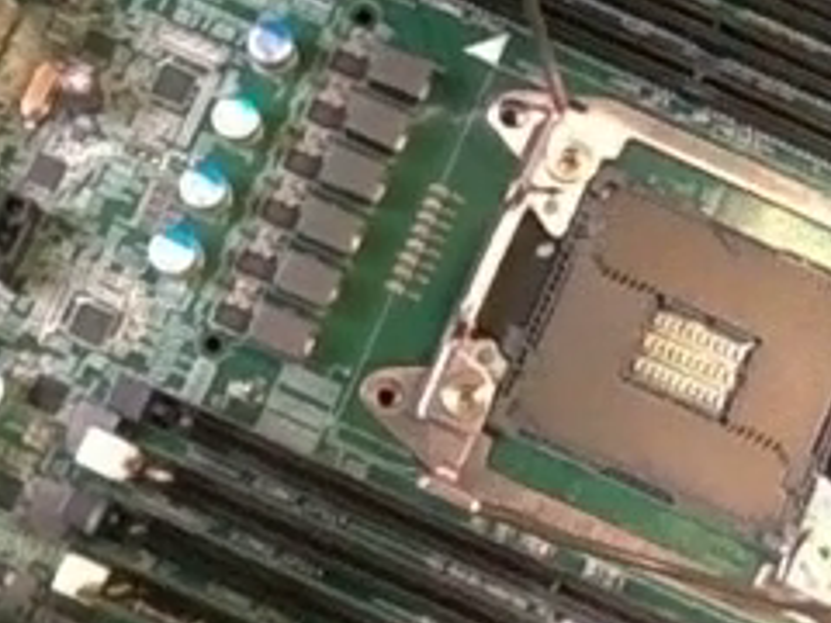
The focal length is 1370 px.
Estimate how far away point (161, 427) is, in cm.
23.1
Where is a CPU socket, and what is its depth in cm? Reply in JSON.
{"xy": [680, 351], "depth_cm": 24.7}
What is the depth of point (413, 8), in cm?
25.2
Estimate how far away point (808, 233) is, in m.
0.250
